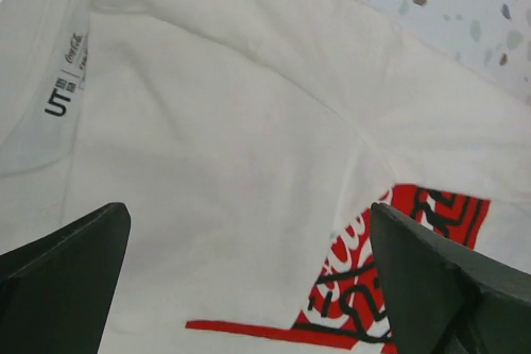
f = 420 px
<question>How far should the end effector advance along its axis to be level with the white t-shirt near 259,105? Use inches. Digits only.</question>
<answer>5.1</answer>
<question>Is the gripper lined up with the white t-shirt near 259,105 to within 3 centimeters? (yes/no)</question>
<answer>No.</answer>
